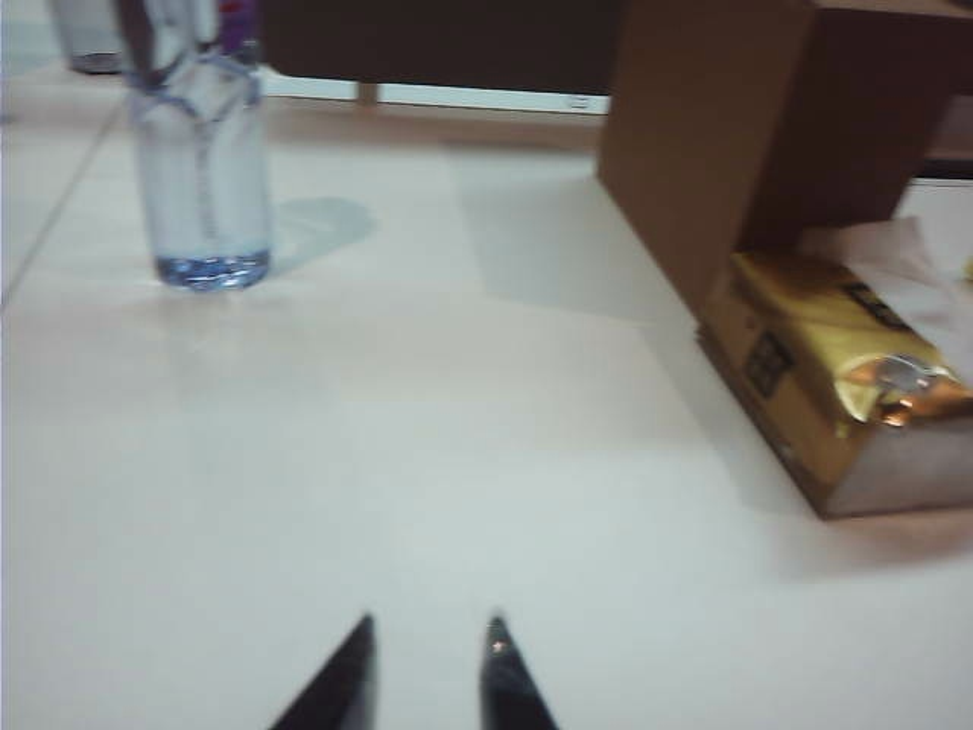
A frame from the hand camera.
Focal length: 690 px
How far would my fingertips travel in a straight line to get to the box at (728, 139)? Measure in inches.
about 13.7 inches
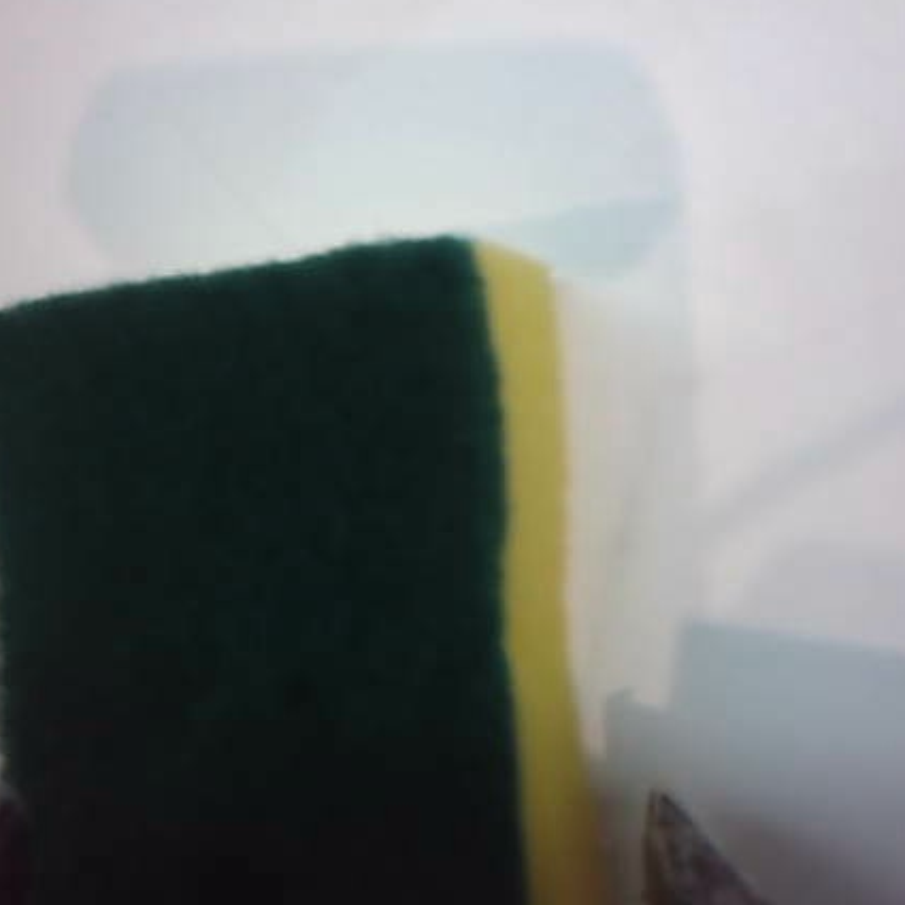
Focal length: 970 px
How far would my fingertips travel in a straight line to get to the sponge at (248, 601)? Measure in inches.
about 1.1 inches
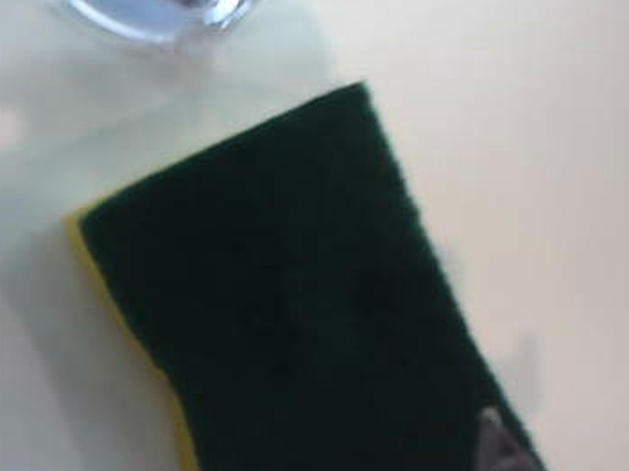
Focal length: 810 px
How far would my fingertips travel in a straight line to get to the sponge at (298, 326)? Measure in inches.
about 3.0 inches
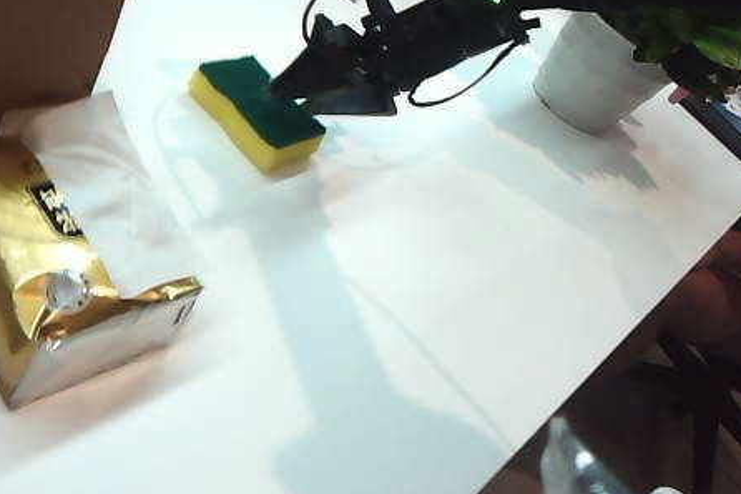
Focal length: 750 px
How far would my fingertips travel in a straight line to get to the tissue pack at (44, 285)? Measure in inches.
about 11.9 inches
